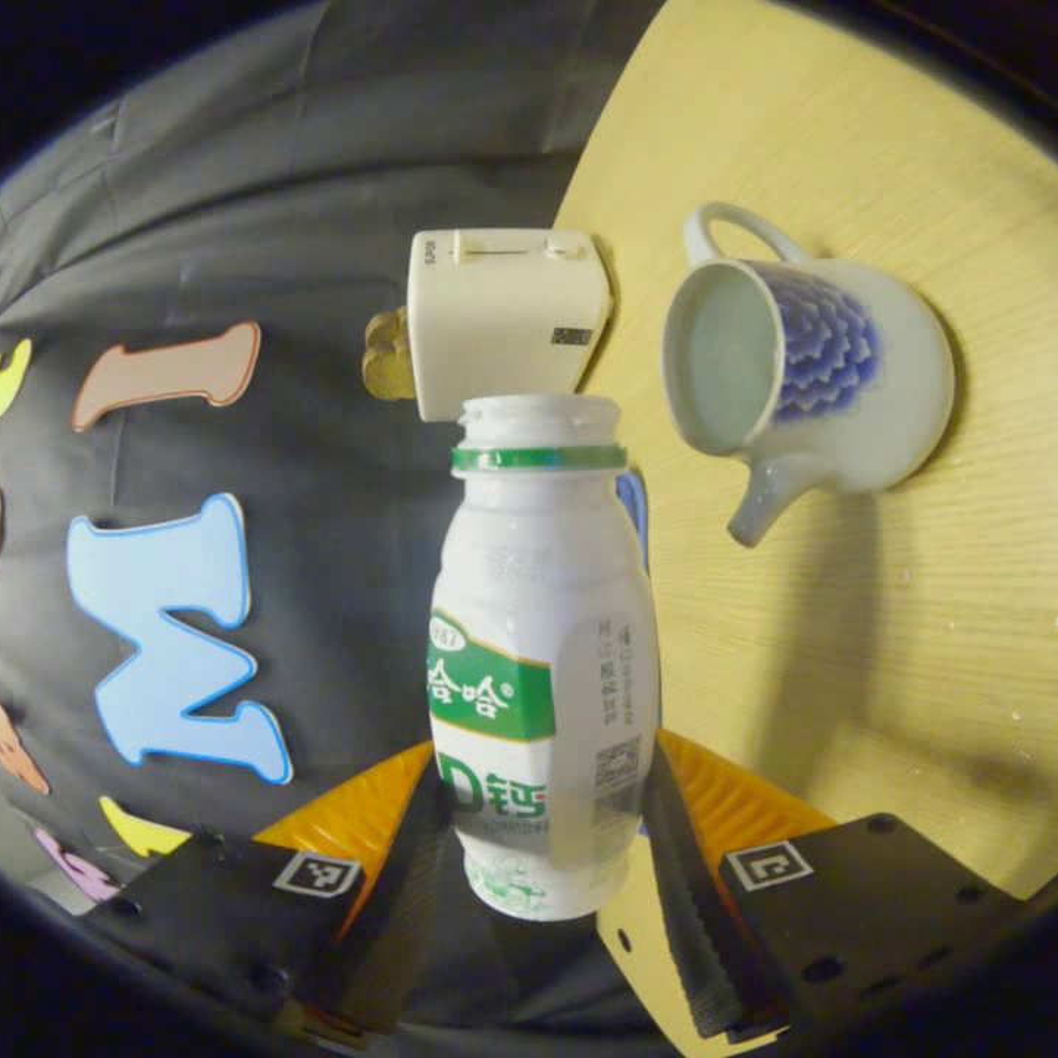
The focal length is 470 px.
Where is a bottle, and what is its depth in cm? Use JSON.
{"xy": [540, 629], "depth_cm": 9.1}
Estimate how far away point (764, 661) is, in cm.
22.3
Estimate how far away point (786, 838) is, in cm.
6.8
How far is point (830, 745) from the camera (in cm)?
16.7
